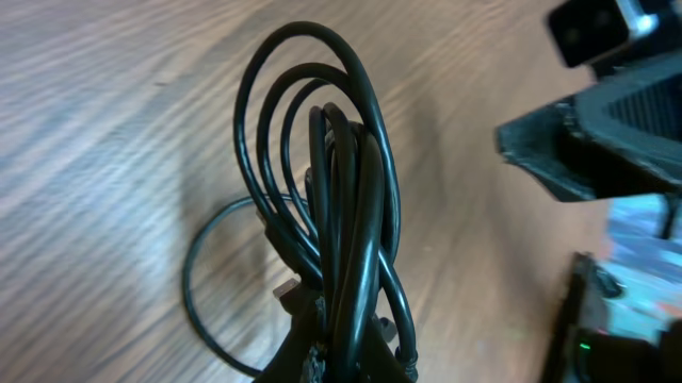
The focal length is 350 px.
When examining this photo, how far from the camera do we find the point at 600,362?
1.213ft

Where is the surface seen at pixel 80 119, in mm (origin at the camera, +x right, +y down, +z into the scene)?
(-153, -42, 200)

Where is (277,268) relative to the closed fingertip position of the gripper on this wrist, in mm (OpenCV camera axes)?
(-45, 21, 154)

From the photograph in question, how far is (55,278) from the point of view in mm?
181

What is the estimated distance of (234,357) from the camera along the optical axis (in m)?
0.222

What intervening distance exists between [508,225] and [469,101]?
0.521 ft

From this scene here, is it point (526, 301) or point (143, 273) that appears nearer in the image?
point (143, 273)

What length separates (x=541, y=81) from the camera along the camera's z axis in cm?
54.8

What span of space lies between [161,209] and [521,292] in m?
0.397

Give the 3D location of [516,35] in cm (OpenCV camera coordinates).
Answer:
(26.8, -24.1, 52.8)

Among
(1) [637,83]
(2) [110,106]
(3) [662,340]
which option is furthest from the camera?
(3) [662,340]

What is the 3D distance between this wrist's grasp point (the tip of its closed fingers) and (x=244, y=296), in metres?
0.156

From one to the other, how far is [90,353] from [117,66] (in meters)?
0.169

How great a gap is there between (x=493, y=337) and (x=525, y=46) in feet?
1.447

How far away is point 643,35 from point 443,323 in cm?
26.5

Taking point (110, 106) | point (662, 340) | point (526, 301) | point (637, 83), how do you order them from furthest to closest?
point (526, 301), point (662, 340), point (110, 106), point (637, 83)

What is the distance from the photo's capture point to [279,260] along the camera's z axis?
0.251 metres

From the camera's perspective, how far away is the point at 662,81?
0.155m

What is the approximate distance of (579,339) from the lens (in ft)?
1.328

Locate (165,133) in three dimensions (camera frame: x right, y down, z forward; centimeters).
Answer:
(-11.5, -3.8, 22.4)

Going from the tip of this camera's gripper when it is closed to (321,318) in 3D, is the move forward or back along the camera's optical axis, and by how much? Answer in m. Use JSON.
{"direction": "back", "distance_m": 0.017}

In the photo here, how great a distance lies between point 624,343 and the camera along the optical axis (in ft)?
1.213

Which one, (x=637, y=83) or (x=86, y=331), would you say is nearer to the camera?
(x=637, y=83)

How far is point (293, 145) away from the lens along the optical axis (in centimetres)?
27.5

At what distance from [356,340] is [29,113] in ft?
0.733

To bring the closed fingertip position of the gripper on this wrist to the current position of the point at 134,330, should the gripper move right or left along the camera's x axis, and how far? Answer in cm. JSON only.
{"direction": "left", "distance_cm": 11.7}

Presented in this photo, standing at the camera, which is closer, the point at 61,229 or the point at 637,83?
the point at 637,83
